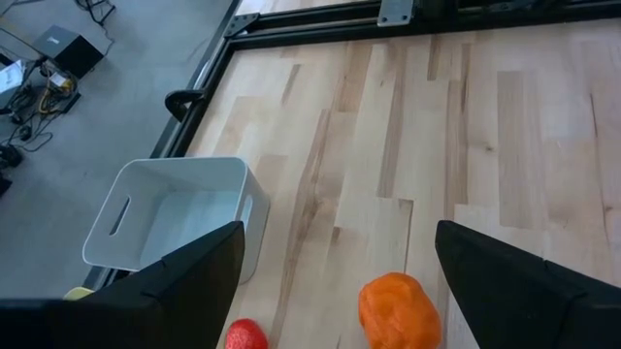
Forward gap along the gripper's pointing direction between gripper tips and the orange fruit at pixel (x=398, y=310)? 0.106m
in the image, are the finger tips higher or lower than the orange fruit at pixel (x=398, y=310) Higher
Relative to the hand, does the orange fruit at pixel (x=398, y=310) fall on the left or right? Right
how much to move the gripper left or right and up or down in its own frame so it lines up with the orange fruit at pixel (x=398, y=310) Right: 0.059m / down: 0.134m
